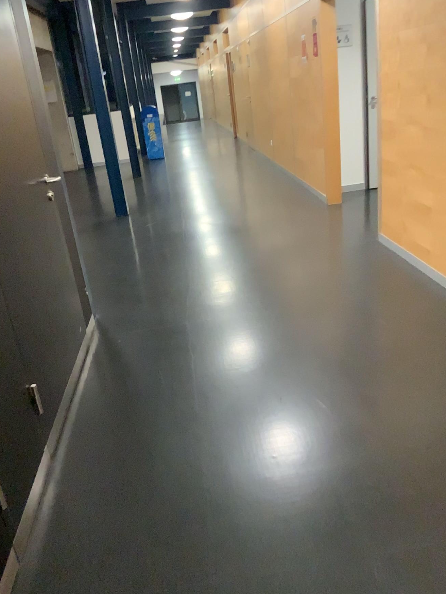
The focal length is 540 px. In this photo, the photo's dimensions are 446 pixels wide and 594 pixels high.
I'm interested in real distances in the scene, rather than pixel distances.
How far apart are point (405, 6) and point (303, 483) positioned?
307 cm

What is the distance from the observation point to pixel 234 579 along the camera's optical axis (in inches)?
64.0

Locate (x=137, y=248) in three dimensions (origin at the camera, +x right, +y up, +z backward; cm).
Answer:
(-77, 44, -493)

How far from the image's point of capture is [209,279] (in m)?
4.07

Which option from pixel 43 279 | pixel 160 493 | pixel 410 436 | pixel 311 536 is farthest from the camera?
pixel 43 279

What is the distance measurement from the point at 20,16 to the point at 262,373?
213 centimetres

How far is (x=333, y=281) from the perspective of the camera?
3777 millimetres

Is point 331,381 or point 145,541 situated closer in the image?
point 145,541

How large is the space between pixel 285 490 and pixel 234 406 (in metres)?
0.60

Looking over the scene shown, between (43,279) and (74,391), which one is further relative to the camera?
(74,391)

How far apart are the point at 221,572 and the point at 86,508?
589mm

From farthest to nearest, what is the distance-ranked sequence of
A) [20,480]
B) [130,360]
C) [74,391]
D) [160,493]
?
[130,360]
[74,391]
[160,493]
[20,480]

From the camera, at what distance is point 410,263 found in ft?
12.8

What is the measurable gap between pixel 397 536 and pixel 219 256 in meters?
3.10

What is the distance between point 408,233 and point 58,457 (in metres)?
2.86

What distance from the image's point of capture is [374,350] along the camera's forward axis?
2.82 metres

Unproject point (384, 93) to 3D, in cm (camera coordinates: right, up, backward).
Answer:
(117, 148, -390)

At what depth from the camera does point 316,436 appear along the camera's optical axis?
2204 millimetres

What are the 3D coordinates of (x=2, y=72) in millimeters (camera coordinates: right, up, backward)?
(-878, 894, -2149)

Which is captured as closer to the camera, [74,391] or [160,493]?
[160,493]

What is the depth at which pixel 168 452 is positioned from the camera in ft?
7.29

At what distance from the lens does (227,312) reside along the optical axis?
3473 mm

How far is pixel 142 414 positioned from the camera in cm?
250
